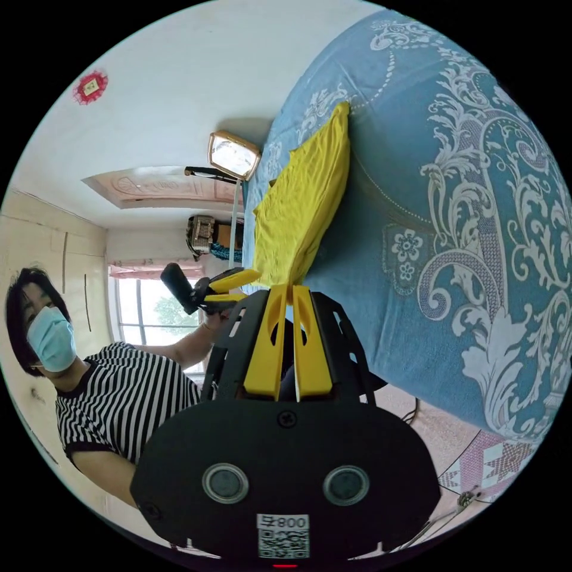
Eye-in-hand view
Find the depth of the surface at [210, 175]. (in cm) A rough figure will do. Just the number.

136

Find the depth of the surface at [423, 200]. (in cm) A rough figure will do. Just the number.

15

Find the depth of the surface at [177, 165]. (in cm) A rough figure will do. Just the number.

110

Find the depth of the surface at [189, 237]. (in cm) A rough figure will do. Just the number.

259

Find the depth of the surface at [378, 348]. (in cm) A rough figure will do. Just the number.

21

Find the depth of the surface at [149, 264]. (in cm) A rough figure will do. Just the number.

290

